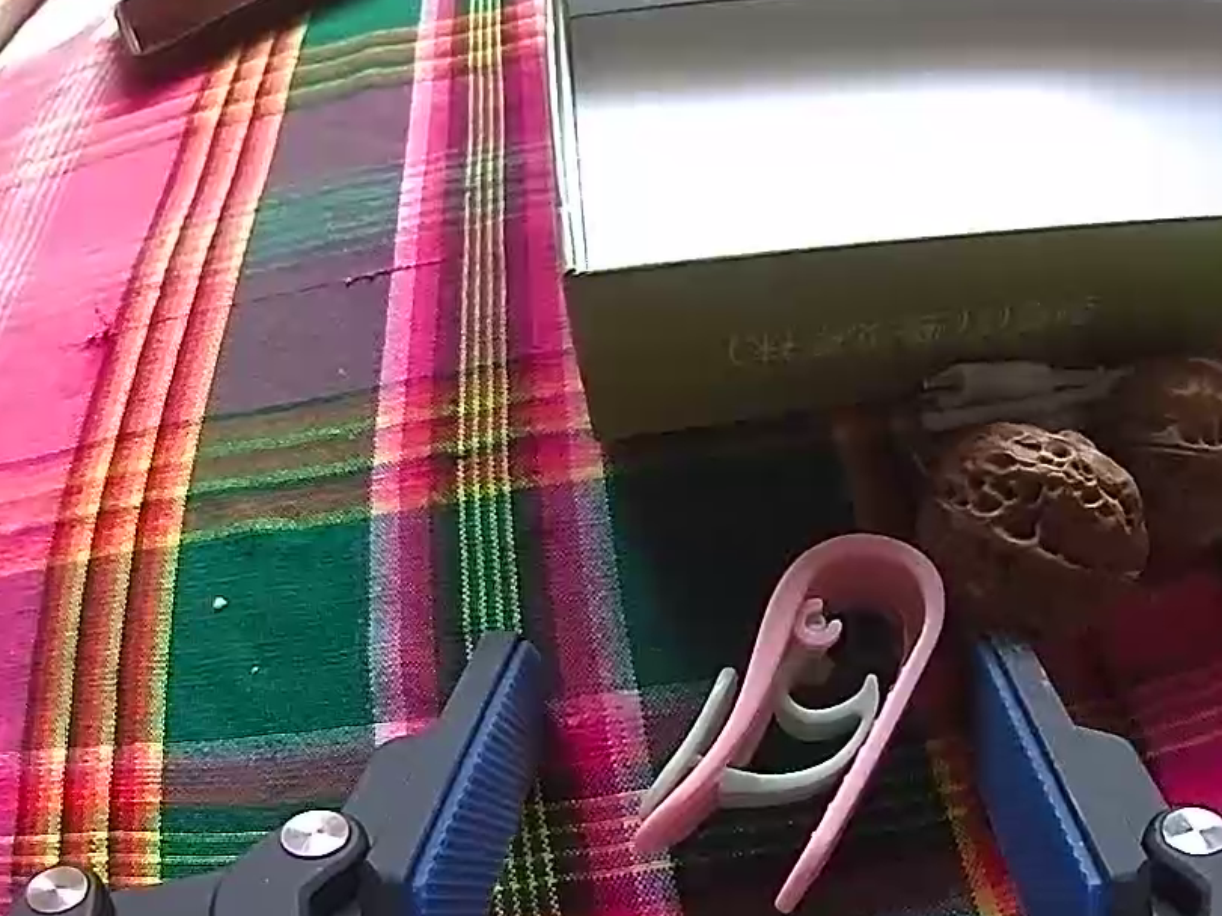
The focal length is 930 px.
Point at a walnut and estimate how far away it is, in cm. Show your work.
Pixel: (1031, 522)
Endpoints: (974, 429), (1090, 616)
Size in the image = sqrt((1090 - 974)^2 + (616 - 429)^2) = 220 px
Actual size ≈ 2.9 cm
Depth = focal length * actual size / size in the image = 930 * 2.9 / 220 = 12.3 cm
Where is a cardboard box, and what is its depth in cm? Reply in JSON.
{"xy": [871, 134], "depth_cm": 19.6}
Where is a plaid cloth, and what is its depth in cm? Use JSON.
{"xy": [193, 419], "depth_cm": 15.0}
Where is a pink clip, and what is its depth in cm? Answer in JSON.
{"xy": [864, 570], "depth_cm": 11.7}
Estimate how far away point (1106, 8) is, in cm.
23.9
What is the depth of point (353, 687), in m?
0.12
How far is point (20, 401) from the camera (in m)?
0.15
